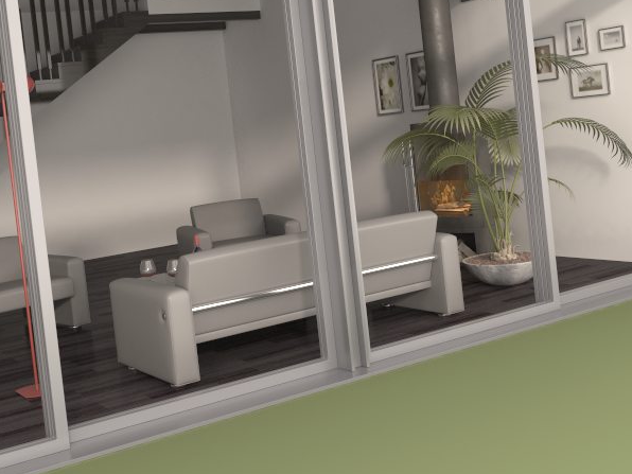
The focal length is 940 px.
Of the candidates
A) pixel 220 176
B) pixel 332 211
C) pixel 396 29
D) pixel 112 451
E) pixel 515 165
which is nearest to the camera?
pixel 112 451

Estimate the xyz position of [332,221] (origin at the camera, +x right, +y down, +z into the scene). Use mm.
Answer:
(86, -86, 5003)

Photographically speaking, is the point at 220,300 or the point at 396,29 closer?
the point at 220,300

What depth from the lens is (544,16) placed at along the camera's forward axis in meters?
7.76

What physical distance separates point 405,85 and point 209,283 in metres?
4.73

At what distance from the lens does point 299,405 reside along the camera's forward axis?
464cm

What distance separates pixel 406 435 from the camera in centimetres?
408

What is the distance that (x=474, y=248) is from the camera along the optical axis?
8.45 m

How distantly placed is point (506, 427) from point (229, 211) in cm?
488

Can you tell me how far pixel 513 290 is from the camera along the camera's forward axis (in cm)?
688

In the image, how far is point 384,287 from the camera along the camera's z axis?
6.01 m

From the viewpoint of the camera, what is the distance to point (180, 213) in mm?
11942

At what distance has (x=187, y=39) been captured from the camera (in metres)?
11.9

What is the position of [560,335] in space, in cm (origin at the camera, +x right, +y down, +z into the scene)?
(138, 55, 547)

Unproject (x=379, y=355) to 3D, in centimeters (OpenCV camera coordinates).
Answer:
(34, 64, 523)

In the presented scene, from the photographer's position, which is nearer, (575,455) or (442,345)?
(575,455)

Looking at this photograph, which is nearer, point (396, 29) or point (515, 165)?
point (515, 165)

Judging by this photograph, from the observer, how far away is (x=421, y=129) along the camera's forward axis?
710 centimetres

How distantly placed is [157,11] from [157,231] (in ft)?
9.21

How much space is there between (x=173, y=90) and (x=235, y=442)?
822cm

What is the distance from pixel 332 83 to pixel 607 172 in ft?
11.2

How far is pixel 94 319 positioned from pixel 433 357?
319 cm

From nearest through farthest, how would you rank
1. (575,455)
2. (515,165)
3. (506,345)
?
(575,455) < (506,345) < (515,165)
